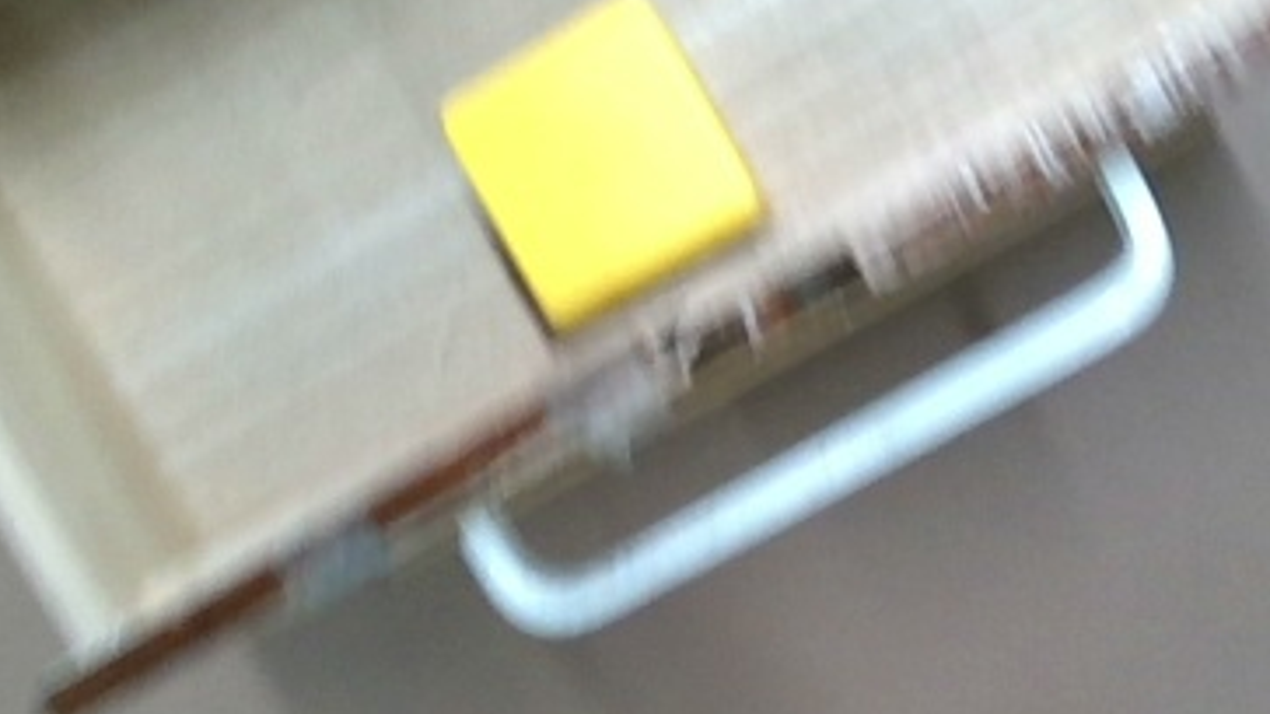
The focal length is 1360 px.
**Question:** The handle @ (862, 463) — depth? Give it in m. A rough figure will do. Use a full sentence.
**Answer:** The handle @ (862, 463) is at a depth of 0.29 metres.

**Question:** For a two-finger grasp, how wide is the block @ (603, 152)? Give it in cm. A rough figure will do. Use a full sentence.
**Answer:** In reality, the block @ (603, 152) is 5 centimetres wide.

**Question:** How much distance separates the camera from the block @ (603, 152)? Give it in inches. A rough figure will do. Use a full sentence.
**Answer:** The distance from the camera to the block @ (603, 152) is 11 inches.

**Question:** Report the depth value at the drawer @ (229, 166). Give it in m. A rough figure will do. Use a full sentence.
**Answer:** From where the picture was taken, the drawer @ (229, 166) is about 0.32 metres away.

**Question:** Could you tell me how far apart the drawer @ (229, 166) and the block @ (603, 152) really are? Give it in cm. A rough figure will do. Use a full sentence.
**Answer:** The distance separating the drawer @ (229, 166) and the block @ (603, 152) is roughly 11 centimetres.

